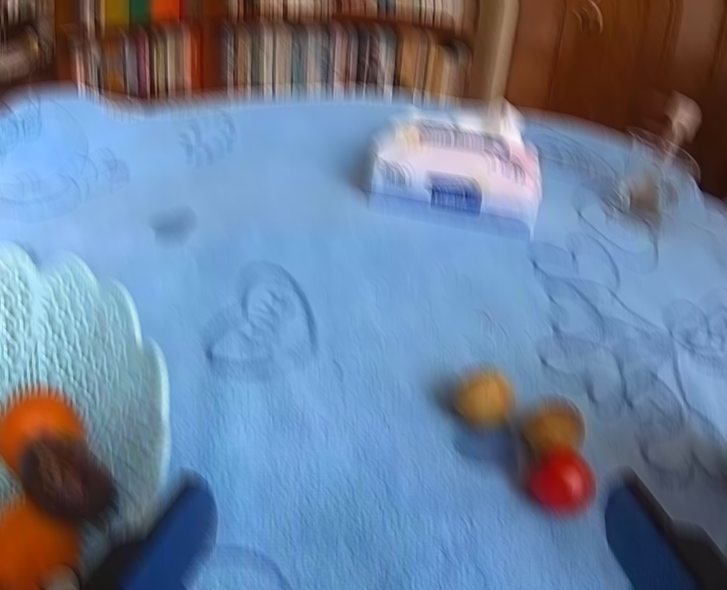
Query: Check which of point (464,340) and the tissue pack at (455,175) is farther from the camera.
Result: The tissue pack at (455,175)
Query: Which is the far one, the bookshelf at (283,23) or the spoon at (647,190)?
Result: The bookshelf
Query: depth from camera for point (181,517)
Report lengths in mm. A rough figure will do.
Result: 90 millimetres
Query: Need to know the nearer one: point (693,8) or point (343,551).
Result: Point (343,551)
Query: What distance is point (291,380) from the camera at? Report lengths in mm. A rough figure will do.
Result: 230 millimetres
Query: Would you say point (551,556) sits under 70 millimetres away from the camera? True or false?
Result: False
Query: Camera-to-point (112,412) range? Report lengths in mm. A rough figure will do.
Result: 180 millimetres
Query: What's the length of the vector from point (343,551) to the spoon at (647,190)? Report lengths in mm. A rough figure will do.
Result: 401 millimetres
